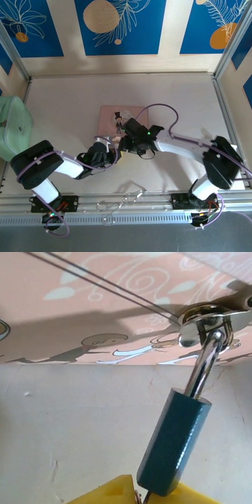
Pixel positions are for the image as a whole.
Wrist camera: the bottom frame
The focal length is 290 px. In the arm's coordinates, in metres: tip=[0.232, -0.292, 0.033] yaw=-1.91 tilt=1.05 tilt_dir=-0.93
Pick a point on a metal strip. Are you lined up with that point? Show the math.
Metal strip: pixel (139, 498)
Where the gripper would land if lowered straight down: (104, 493)
Gap right in the image ~ -0.011 m (measured in the arm's xy plane; from this camera angle, the point appears right of the landing spot)
Gap up in the image ~ -0.001 m
Image right, in the arm's axes = (cos(yaw), sin(yaw)) = (cos(-1.91), sin(-1.91)) = (-0.333, -0.943)
Image up, in the arm's axes = (-sin(yaw), cos(yaw)) = (0.943, -0.333)
Move = gap right * image right + gap up * image up = -0.011 * (-0.333, -0.943) + (-0.001) * (0.943, -0.333) = (0.003, 0.011) m
New position = tip + move = (0.232, -0.292) + (0.003, 0.011) = (0.235, -0.281) m
Length of the move = sqrt(0.003**2 + 0.011**2) = 0.011 m
Lined up (within 0.02 m)? 0.011 < 0.02, so yes
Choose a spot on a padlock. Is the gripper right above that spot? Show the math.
Padlock: pixel (175, 441)
Where the gripper would land if lowered straight down: (104, 493)
Gap right in the image ~ -0.015 m (measured in the arm's xy plane; from this camera angle, the point appears right of the landing spot)
Gap up in the image ~ 0.012 m
Image right, in the arm's axes = (cos(yaw), sin(yaw)) = (cos(-1.91), sin(-1.91)) = (-0.333, -0.943)
Image up, in the arm's axes = (-sin(yaw), cos(yaw)) = (0.943, -0.333)
Move = gap right * image right + gap up * image up = -0.015 * (-0.333, -0.943) + 0.012 * (0.943, -0.333) = (0.016, 0.010) m
New position = tip + move = (0.232, -0.292) + (0.016, 0.010) = (0.248, -0.282) m
Length of the move = sqrt(0.016**2 + 0.010**2) = 0.019 m
Lined up (within 0.02 m)? 0.019 < 0.02, so yes
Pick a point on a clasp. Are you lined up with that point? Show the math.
Clasp: pixel (214, 321)
Where the gripper would land if lowered straight down: (104, 493)
Gap right in the image ~ -0.010 m (measured in the arm's xy plane; from this camera angle, the point appears right of the landing spot)
Gap up in the image ~ 0.042 m
Image right, in the arm's axes = (cos(yaw), sin(yaw)) = (cos(-1.91), sin(-1.91)) = (-0.333, -0.943)
Image up, in the arm's axes = (-sin(yaw), cos(yaw)) = (0.943, -0.333)
Move = gap right * image right + gap up * image up = -0.010 * (-0.333, -0.943) + 0.042 * (0.943, -0.333) = (0.043, -0.005) m
New position = tip + move = (0.232, -0.292) + (0.043, -0.005) = (0.275, -0.297) m
Length of the move = sqrt(0.043**2 + (-0.005)**2) = 0.043 m
Lined up (within 0.02 m)? 0.043 >= 0.02, so no
